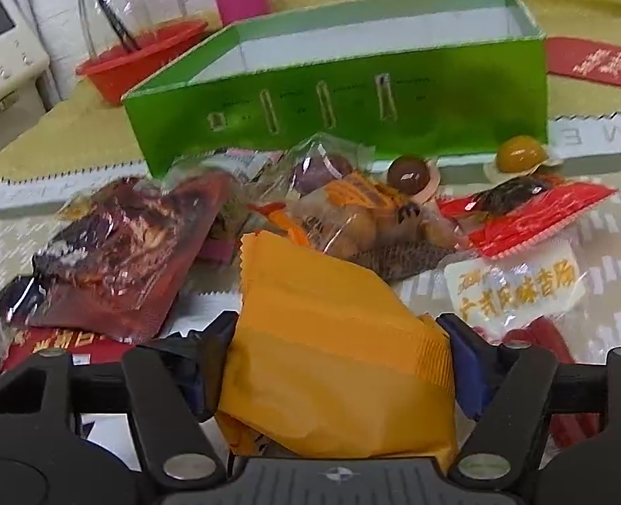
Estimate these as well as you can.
At what distance from the camera does point x=360, y=196 appear, in cm? Roughly is fine.
about 20 centimetres

point x=297, y=324 vs point x=513, y=196, which is further away
point x=513, y=196

What distance is point x=600, y=361 from the camera at, in cm? Roughly is fine.
about 16 centimetres

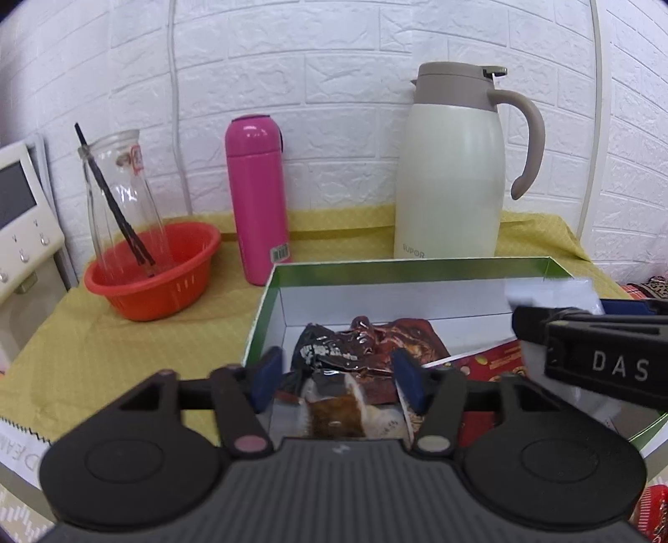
At what distance from the camera does point x=569, y=449 appear, in cm? Roughly is fine.
about 5 centimetres

point x=203, y=346 vs point x=364, y=133, which is further away
point x=364, y=133

What distance is point x=430, y=214 from the camera at, in cm? Roughly is fine.
about 32 centimetres

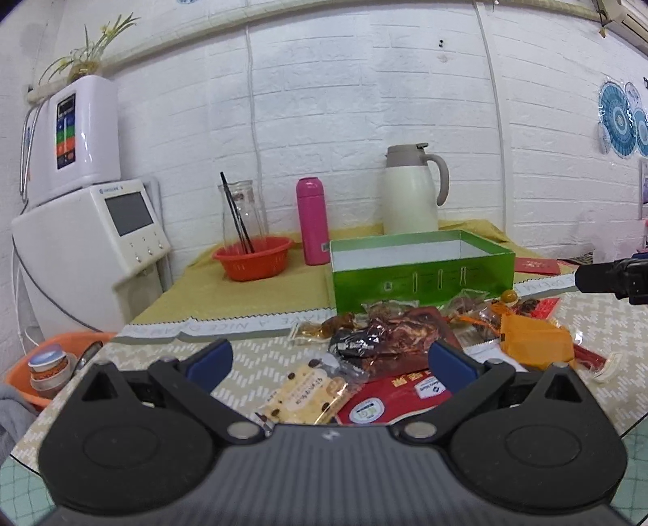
At what distance from the camera does point x=443, y=426 appear, in cm? Roughly is fine.
about 6 centimetres

point x=330, y=181 vs point x=479, y=399, which is further away
point x=330, y=181

What distance is point x=561, y=203 from the camera at, in cm? Roughly is fine.
about 77 centimetres

